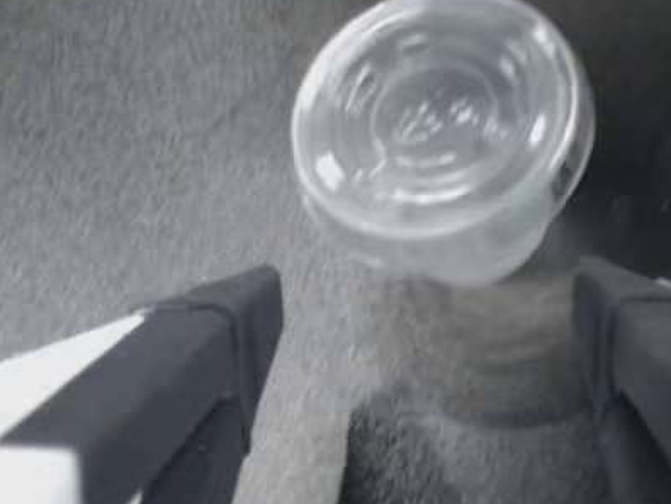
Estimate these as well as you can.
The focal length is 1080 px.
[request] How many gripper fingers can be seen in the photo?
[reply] Two gripper fingers can be seen.
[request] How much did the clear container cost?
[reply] The photo can't tell us what the container cost.
[request] What distance is the cup at (440, 124) from the camera at? Tell me briefly.
[reply] 155 millimeters from the camera.
[request] How much is the distance from the spot at (459, 243) to the spot at (17, 326)? Tell me briefly.
[reply] Estimated: 94 millimeters.
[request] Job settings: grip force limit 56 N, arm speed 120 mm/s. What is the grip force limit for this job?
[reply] 56 N
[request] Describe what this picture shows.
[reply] A clear, round plastic container with a lid sits on a grey, speckled surface, with two dark gripper fingers reaching in from the left and right edges.
[request] How far is the cup at (440, 124) to the spot at (109, 291)? Tell me briefly.
[reply] Roughly 78 millimeters.
